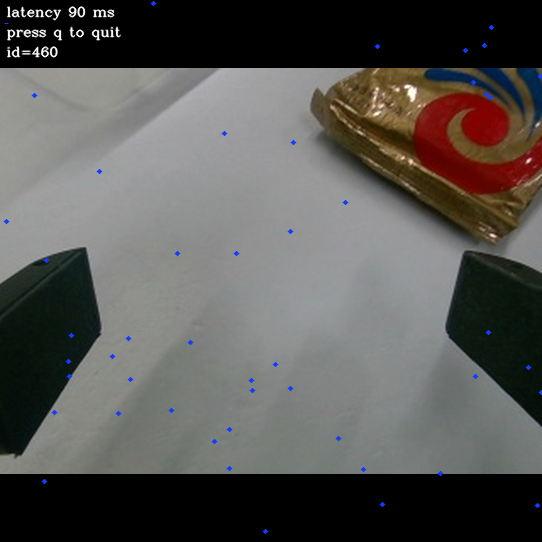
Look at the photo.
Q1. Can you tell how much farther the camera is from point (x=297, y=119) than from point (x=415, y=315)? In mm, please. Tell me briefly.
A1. Depth difference is 50 mm.

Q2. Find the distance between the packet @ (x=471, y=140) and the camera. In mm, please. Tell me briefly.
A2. Looks like 145 mm.

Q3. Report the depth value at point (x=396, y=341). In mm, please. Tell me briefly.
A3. Approximately 128 mm.

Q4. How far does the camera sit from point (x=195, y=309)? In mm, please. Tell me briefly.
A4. About 134 mm.

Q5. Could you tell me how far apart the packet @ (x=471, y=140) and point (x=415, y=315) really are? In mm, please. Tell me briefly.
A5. I'd say 72 mm.

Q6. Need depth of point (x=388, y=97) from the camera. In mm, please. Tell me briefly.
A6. It's roughly 153 mm from the lens.

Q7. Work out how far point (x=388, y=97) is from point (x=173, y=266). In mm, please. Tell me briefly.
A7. Estimated: 111 mm.

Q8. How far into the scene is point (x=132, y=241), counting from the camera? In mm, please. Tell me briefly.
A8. About 149 mm.

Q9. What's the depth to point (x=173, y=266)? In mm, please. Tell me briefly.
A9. 143 mm, roughly.

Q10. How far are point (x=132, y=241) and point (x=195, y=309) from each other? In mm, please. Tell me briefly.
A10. Around 42 mm.

